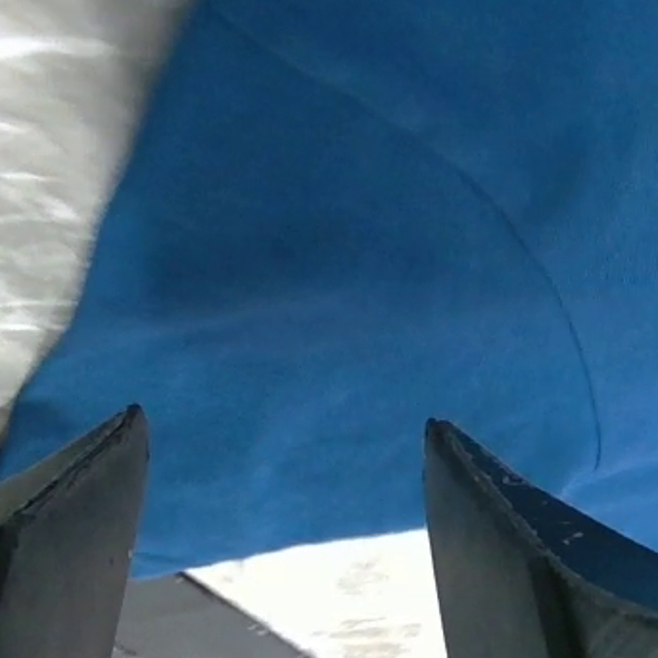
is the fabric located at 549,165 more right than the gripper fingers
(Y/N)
Y
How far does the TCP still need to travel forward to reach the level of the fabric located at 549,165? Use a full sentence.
The remaining forward travel before the fingers are even with the fabric located at 549,165 is 0.038 m.
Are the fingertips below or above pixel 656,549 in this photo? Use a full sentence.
The fingertips appear above pixel 656,549 in the photo.
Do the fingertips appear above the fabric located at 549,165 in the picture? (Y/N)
N.
